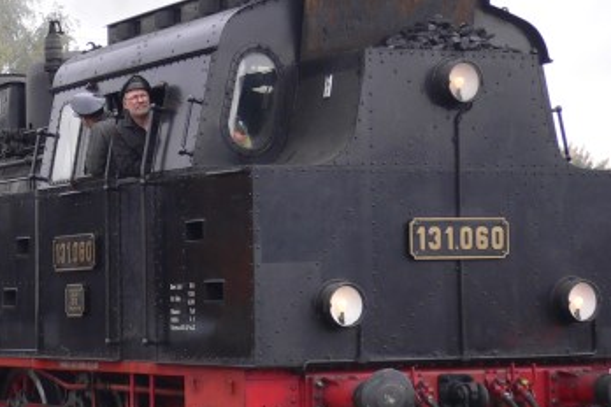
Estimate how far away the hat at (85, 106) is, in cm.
1569.1
